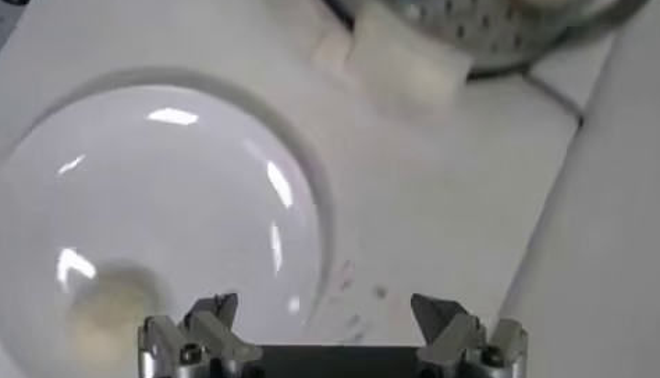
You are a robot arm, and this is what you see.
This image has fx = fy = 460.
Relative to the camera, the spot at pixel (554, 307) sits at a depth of 0.528 m.
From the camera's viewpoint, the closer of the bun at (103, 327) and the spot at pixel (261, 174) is the bun at (103, 327).
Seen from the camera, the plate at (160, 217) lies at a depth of 0.446 m.
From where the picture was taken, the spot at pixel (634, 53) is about 0.593 m away.
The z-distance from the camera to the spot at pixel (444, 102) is 0.321 m.
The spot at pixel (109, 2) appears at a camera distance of 0.440 m.
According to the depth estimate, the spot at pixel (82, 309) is 0.404 m from the camera.
